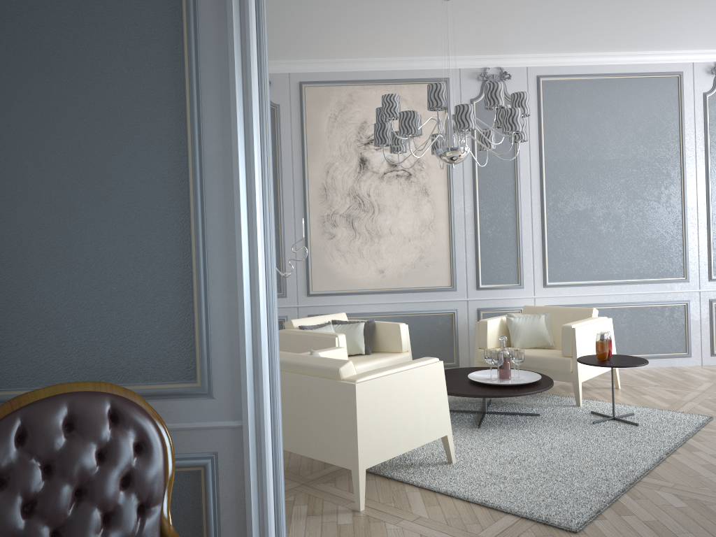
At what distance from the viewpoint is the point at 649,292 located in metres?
5.43

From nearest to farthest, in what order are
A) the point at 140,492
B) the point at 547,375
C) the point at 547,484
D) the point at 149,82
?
the point at 140,492
the point at 149,82
the point at 547,484
the point at 547,375

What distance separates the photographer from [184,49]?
1.67 meters

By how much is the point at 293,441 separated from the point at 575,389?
2.18 metres

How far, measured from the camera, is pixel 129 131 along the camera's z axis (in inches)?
65.9

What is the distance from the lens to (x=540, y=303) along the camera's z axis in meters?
5.40

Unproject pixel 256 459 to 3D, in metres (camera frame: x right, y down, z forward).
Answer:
(-0.28, 0.55, 1.71)

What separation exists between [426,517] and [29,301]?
177 cm

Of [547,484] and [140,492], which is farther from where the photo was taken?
[547,484]

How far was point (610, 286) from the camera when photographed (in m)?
5.42

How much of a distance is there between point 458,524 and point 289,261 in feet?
8.85

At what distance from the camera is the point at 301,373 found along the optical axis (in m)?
2.98

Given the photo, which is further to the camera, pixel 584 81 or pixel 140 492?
pixel 584 81

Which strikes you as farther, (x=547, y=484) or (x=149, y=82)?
(x=547, y=484)

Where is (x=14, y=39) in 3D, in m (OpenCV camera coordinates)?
(-0.92, -0.58, 1.66)

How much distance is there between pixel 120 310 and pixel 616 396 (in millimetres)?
3875

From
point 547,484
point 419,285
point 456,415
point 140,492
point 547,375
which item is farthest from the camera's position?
point 419,285

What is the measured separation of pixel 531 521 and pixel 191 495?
1.48 meters

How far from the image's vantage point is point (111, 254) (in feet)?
5.50

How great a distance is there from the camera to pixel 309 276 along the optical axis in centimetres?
532

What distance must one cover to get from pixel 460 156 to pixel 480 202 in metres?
1.53

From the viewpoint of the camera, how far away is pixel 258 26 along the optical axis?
69.7 inches

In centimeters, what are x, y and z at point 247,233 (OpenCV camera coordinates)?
(-30, -7, 170)
